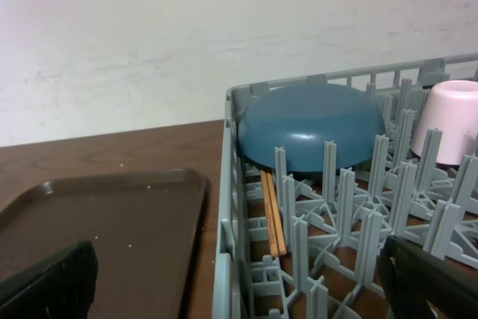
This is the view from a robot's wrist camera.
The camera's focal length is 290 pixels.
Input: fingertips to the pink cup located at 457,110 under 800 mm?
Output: Yes
